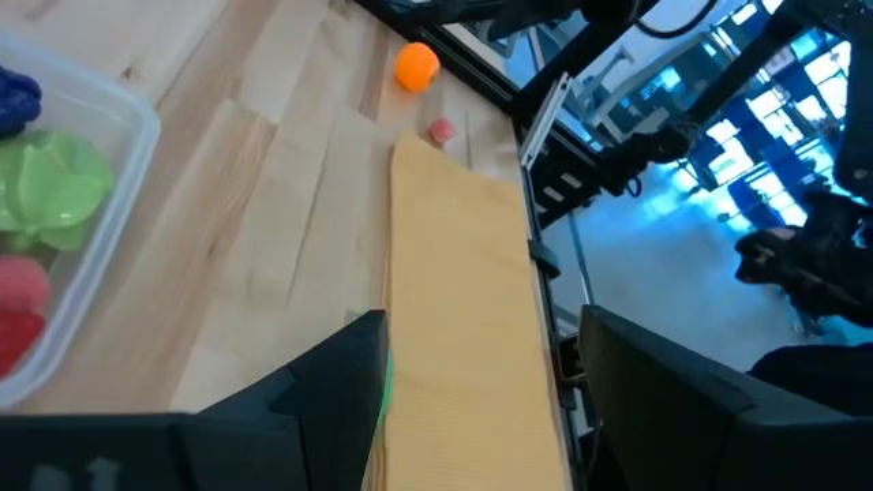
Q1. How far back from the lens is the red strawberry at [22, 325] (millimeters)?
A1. 178 millimeters

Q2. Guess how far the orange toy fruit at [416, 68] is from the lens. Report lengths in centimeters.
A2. 52.3 centimeters

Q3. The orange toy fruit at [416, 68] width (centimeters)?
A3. 4.8 centimeters

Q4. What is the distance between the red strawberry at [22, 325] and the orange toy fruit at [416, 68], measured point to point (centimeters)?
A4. 44.7 centimeters

